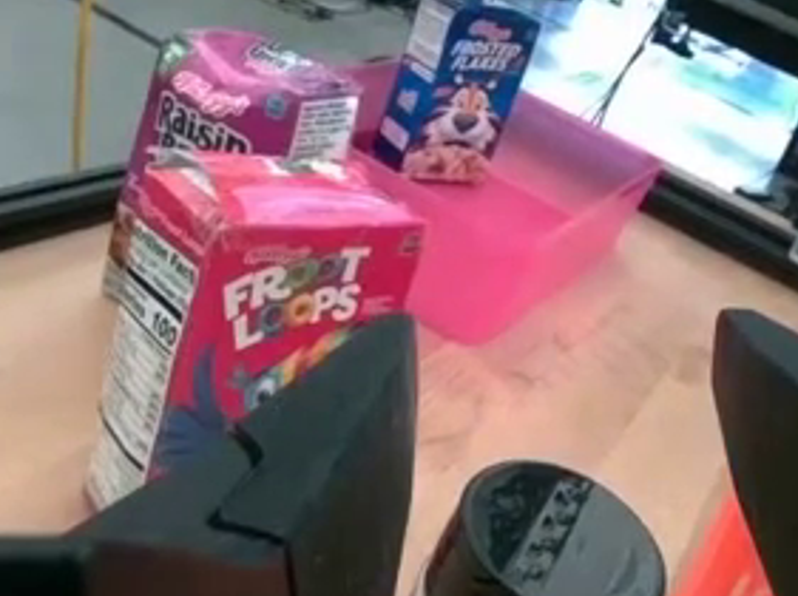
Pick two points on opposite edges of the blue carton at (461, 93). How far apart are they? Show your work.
Physical span: about 7.9 cm
Edge pixels: (399, 73), (510, 109)
Apparent span = sqrt((510 - 399)^2 + (109 - 73)^2) = 117 px
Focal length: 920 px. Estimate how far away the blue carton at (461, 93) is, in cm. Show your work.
Distance = focal length * physical span / apparent span = 920 * 7.9 / 117 = 62.1 cm
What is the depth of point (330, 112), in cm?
35.1
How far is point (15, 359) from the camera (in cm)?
33.7
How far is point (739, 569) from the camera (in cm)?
25.9
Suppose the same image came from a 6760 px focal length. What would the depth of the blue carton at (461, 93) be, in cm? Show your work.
Distance = focal length * physical span / apparent span = 6760 * 7.9 / 117 = 456.4 cm
